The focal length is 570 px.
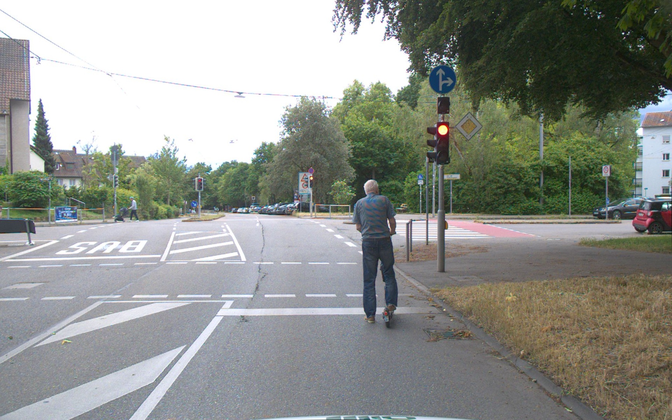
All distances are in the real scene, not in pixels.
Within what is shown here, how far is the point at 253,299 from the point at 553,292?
4.50 meters

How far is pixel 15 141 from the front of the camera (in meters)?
44.1

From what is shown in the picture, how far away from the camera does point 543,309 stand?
22.0 feet

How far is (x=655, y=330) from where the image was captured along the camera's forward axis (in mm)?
5459

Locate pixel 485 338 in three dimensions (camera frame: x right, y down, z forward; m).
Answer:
(1.67, 1.46, 6.54)

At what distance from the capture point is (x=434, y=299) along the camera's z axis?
9.17 metres

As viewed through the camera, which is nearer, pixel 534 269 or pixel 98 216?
pixel 534 269

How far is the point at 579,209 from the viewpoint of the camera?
4314 cm

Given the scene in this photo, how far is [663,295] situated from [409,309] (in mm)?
3298

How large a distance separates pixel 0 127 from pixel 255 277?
38654 mm

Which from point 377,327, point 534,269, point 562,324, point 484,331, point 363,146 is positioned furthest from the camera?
point 363,146

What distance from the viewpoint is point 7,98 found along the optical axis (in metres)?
43.2

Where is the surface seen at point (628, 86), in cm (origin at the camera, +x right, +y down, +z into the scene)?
(833, -332, 1643)

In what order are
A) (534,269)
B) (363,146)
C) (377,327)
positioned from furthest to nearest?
(363,146) → (534,269) → (377,327)

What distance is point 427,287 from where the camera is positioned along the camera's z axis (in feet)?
33.6

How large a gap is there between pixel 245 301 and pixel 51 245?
1310 cm

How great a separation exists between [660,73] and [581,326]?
13.1 metres

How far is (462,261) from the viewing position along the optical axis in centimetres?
1409

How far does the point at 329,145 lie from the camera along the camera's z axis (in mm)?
52406

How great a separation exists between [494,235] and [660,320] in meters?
19.1

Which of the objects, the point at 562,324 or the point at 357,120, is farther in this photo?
the point at 357,120

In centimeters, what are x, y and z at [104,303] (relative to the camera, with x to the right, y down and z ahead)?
(-356, 139, 850)
